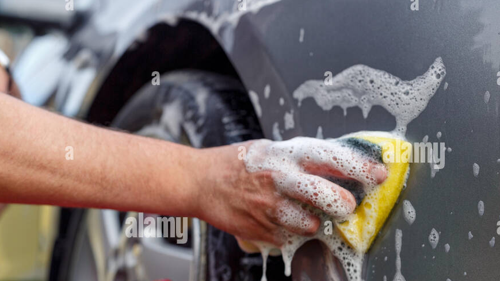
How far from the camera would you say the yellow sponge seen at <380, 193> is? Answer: The yellow sponge seen at <380, 193> sits about 45.0 in away.
